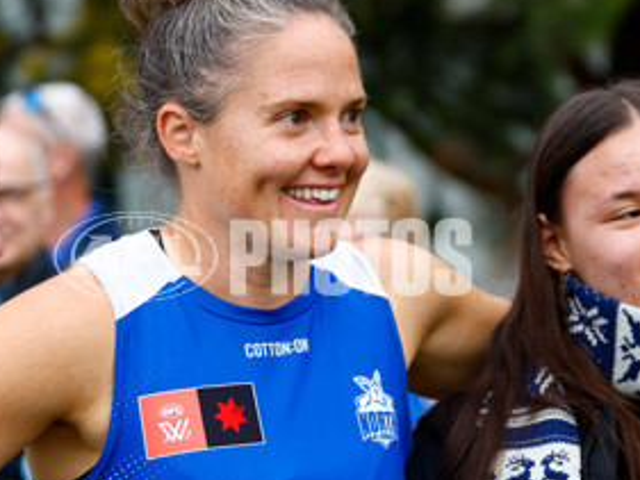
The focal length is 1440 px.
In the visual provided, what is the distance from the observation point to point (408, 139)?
698 cm

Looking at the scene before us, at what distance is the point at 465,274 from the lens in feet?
9.63

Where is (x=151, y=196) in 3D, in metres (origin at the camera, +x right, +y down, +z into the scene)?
(-0.32, -0.08, 2.70)

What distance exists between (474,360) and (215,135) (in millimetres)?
748

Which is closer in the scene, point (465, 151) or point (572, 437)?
point (572, 437)

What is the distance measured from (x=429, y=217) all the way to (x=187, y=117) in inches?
201

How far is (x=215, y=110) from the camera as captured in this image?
2.40 metres

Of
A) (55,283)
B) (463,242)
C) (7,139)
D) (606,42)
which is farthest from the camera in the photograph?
(606,42)

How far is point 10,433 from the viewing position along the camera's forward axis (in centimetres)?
223

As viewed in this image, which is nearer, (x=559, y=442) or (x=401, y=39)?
(x=559, y=442)

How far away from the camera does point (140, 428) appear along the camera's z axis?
2284 millimetres

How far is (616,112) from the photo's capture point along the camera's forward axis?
2.59 m

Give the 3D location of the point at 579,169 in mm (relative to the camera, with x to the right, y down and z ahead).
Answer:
(463, -126, 2591)

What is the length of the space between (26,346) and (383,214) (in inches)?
74.6

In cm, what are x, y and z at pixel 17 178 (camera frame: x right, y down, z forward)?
(-91, -18, 429)

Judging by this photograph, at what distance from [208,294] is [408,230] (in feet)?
4.31

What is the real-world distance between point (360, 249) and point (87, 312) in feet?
2.17

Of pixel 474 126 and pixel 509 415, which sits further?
pixel 474 126

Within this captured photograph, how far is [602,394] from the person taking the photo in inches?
97.5

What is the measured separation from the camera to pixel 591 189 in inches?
101

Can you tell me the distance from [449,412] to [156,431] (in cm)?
61

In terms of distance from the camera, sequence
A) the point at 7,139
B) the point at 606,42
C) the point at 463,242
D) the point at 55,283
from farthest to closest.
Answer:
the point at 606,42
the point at 7,139
the point at 463,242
the point at 55,283

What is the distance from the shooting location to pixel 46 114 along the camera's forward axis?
4.87 metres
